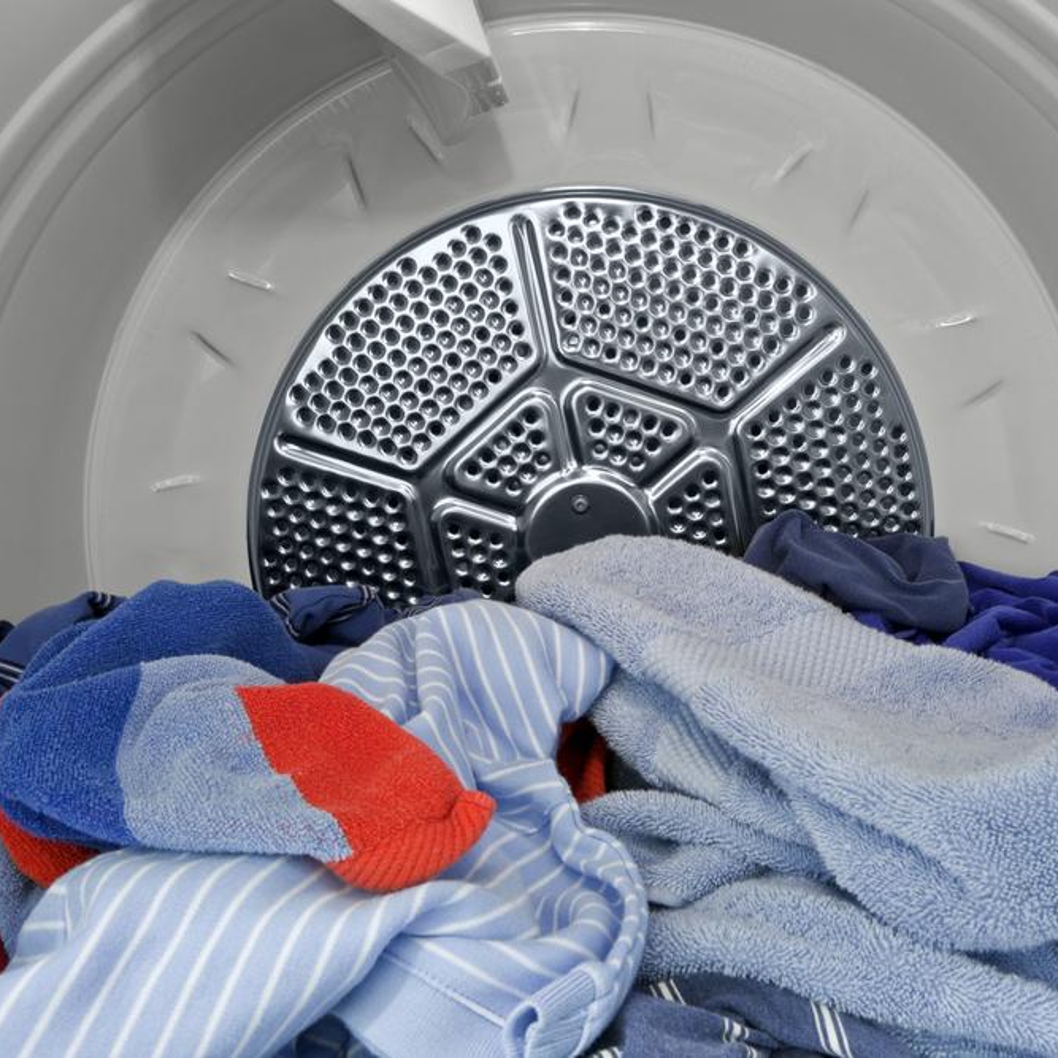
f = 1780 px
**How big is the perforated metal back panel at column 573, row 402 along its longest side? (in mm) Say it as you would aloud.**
three hundred fifty millimetres

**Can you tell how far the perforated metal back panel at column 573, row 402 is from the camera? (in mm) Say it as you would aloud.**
nine hundred eighty-one millimetres

